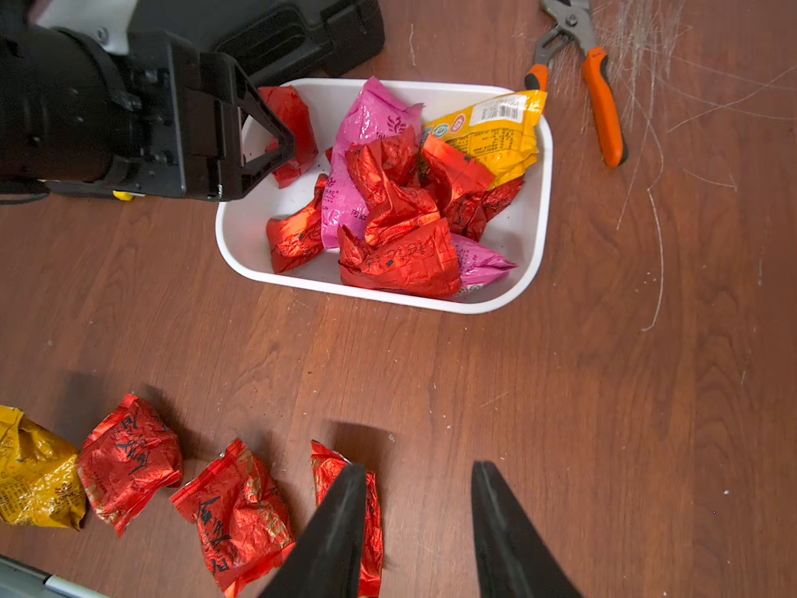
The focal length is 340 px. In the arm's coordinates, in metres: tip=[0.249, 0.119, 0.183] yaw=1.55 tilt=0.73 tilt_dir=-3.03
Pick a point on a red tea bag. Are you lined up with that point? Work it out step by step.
Red tea bag: pixel (129, 459)
Spot straight below the gripper: (448, 423)
Gap right in the image ≈ -0.244 m
Gap up in the image ≈ -0.028 m
Image right, in the arm's axes = (cos(yaw), sin(yaw)) = (cos(1.55), sin(1.55)) = (0.021, 1.000)
Image up, in the arm's axes = (-sin(yaw), cos(yaw)) = (-1.000, 0.021)
Move = gap right · image right + gap up · image up = -0.244 · (0.021, 1.000) + (-0.028) · (-1.000, 0.021) = (0.023, -0.245) m
Goal = tip + move = (0.249, 0.119) + (0.023, -0.245) = (0.272, -0.126) m
Distance to move = √(0.023² + (-0.245)²) = 0.246 m
Lined up (within 0.02 m)? 0.246 ≥ 0.02, so no
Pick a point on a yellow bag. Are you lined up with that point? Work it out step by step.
Yellow bag: pixel (26, 480)
Spot straight below the gripper: (448, 423)
Gap right in the image ≈ -0.316 m
Gap up in the image ≈ -0.043 m
Image right, in the arm's axes = (cos(yaw), sin(yaw)) = (cos(1.55), sin(1.55)) = (0.021, 1.000)
Image up, in the arm's axes = (-sin(yaw), cos(yaw)) = (-1.000, 0.021)
Move = gap right · image right + gap up · image up = -0.316 · (0.021, 1.000) + (-0.043) · (-1.000, 0.021) = (0.036, -0.317) m
Goal = tip + move = (0.249, 0.119) + (0.036, -0.317) = (0.285, -0.198) m
Distance to move = √(0.036² + (-0.317)²) = 0.319 m
Lined up (within 0.02 m)? 0.319 ≥ 0.02, so no
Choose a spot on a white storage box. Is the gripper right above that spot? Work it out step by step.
White storage box: pixel (514, 235)
Spot straight below the gripper: (448, 423)
Gap right in the image ≈ 0.058 m
Gap up in the image ≈ 0.143 m
Image right, in the arm's axes = (cos(yaw), sin(yaw)) = (cos(1.55), sin(1.55)) = (0.021, 1.000)
Image up, in the arm's axes = (-sin(yaw), cos(yaw)) = (-1.000, 0.021)
Move = gap right · image right + gap up · image up = 0.058 · (0.021, 1.000) + 0.143 · (-1.000, 0.021) = (-0.142, 0.061) m
Goal = tip + move = (0.249, 0.119) + (-0.142, 0.061) = (0.107, 0.180) m
Distance to move = √((-0.142)² + 0.061²) = 0.155 m
Lined up (within 0.02 m)? 0.155 ≥ 0.02, so no
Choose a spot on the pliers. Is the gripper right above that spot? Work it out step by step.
Pliers: pixel (564, 32)
Spot straight below the gripper: (448, 423)
Gap right in the image ≈ 0.117 m
Gap up in the image ≈ 0.341 m
Image right, in the arm's axes = (cos(yaw), sin(yaw)) = (cos(1.55), sin(1.55)) = (0.021, 1.000)
Image up, in the arm's axes = (-sin(yaw), cos(yaw)) = (-1.000, 0.021)
Move = gap right · image right + gap up · image up = 0.117 · (0.021, 1.000) + 0.341 · (-1.000, 0.021) = (-0.339, 0.124) m
Goal = tip + move = (0.249, 0.119) + (-0.339, 0.124) = (-0.090, 0.243) m
Distance to move = √((-0.339)² + 0.124²) = 0.361 m
Lined up (within 0.02 m)? 0.361 ≥ 0.02, so no
